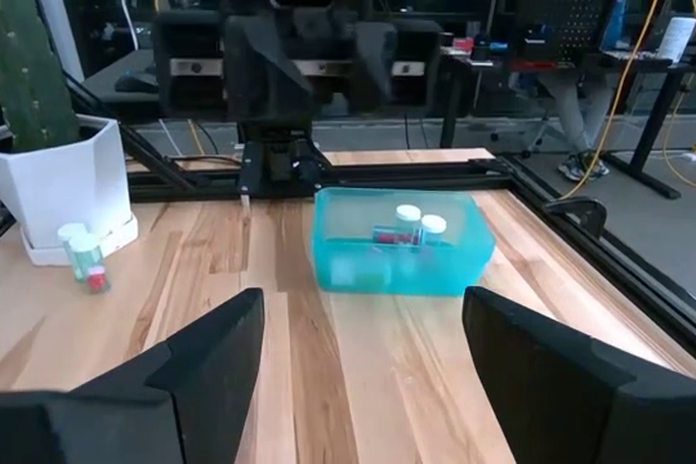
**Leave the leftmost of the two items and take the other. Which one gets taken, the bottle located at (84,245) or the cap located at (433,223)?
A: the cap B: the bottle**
A

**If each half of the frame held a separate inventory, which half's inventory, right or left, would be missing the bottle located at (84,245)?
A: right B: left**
A

